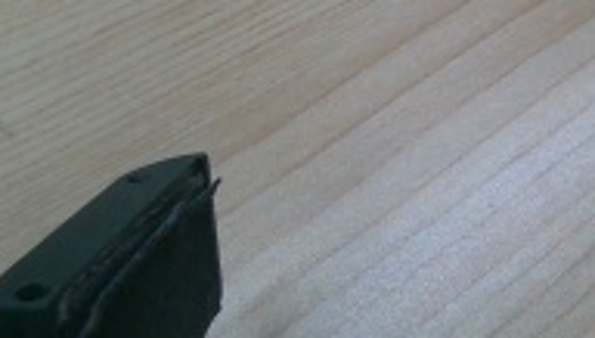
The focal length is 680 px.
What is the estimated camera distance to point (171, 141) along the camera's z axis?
5.99 inches

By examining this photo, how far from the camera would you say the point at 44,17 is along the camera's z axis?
0.553 ft

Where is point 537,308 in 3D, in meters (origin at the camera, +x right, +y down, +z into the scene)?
(0.048, 0.028, 0.129)

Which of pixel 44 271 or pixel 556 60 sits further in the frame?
pixel 556 60

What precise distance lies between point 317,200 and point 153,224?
0.215 feet

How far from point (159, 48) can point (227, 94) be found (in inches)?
0.81

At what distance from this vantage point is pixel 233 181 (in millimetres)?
147

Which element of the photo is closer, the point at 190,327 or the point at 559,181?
the point at 190,327

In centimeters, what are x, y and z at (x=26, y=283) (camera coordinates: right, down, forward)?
(-2.4, 1.0, 6.8)

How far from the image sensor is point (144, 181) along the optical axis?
0.09 m

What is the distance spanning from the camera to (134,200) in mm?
84

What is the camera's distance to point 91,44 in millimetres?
164

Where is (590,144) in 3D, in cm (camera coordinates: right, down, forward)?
(6.5, -0.5, 14.1)

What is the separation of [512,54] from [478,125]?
0.070 ft

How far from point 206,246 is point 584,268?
80mm

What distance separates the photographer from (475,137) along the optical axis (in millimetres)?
145

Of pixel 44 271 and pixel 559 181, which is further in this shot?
pixel 559 181

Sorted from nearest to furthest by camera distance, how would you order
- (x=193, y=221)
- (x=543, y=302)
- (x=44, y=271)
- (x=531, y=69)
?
(x=44, y=271)
(x=193, y=221)
(x=543, y=302)
(x=531, y=69)

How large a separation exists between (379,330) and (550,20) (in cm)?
8.5

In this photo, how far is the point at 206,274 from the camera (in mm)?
94

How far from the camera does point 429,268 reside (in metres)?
0.14

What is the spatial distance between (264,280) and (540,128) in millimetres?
68

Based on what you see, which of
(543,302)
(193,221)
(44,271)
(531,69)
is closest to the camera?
(44,271)
